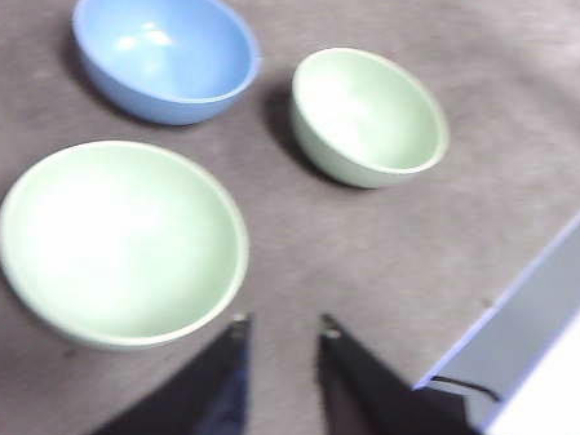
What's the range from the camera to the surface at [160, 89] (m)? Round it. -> 0.48
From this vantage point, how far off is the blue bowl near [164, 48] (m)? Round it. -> 0.50
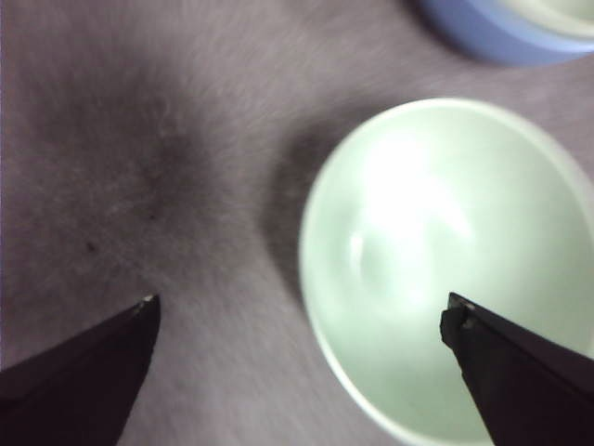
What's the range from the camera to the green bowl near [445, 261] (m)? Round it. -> 0.21
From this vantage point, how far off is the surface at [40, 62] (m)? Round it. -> 0.20
